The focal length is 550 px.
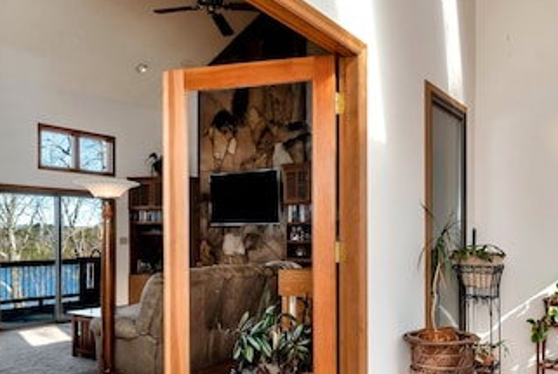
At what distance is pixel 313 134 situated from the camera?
2902mm

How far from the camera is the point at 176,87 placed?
3.13 metres

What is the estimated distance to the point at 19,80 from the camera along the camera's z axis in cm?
759

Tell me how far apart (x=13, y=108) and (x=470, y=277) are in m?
6.41

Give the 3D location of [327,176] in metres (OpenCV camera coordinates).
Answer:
(0.25, -0.05, 2.84)

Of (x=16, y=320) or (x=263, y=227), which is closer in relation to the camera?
(x=263, y=227)

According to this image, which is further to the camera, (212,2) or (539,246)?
(212,2)

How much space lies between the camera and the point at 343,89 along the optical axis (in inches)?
113

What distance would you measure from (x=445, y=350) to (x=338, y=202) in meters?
1.00

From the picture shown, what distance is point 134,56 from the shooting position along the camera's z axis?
815 centimetres

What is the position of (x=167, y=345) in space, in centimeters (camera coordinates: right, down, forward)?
(-60, 86, 298)

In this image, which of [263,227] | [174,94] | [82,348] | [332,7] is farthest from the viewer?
[82,348]

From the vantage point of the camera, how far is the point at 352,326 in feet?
8.93

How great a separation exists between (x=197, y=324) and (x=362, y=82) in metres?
1.57

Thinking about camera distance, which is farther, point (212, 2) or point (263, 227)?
point (212, 2)

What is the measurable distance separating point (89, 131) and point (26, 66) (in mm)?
1297

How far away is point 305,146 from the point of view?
9.78 feet

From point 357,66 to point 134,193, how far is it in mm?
6899

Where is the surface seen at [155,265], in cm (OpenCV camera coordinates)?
(-199, 129, 904)

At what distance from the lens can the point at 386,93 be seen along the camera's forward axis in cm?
310

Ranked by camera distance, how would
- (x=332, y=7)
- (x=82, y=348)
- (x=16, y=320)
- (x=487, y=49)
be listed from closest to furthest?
1. (x=332, y=7)
2. (x=487, y=49)
3. (x=82, y=348)
4. (x=16, y=320)

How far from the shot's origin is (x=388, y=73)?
3.13 m

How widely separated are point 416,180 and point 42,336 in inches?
228
